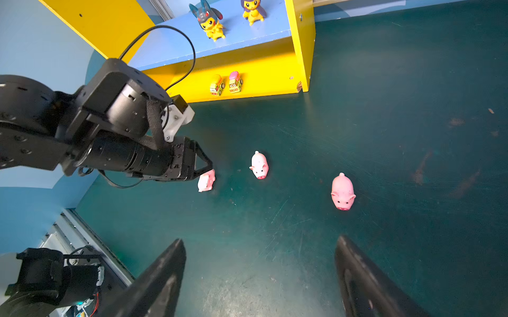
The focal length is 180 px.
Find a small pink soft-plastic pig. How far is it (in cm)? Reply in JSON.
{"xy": [343, 194], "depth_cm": 27.1}
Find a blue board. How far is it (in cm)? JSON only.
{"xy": [164, 49], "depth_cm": 48.0}
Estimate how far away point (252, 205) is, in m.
0.341
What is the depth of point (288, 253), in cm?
28.3
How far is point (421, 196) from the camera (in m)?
0.254
